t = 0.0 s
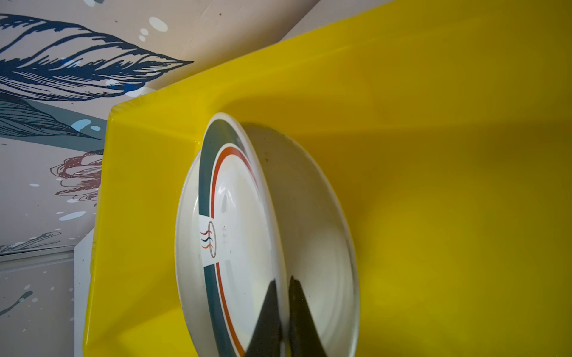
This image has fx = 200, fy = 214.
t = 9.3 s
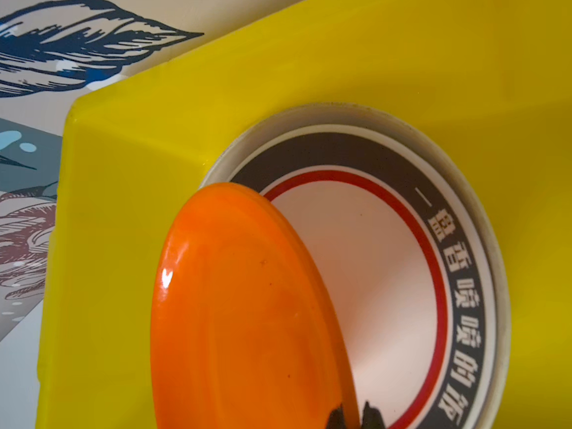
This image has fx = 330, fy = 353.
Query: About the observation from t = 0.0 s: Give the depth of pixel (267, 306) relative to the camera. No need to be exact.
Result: 7cm
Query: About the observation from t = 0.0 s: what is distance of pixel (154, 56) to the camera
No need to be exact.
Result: 22cm
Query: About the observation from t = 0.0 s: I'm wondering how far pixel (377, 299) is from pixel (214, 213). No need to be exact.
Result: 15cm
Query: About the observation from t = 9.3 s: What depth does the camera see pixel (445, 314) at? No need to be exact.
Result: 14cm
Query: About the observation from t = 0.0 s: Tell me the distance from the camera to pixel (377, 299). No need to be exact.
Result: 14cm
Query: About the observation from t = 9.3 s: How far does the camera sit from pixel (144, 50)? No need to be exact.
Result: 28cm
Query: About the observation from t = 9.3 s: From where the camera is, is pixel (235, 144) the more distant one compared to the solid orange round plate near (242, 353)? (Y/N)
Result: Y
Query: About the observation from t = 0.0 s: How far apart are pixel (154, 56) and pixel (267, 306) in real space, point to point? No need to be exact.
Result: 26cm
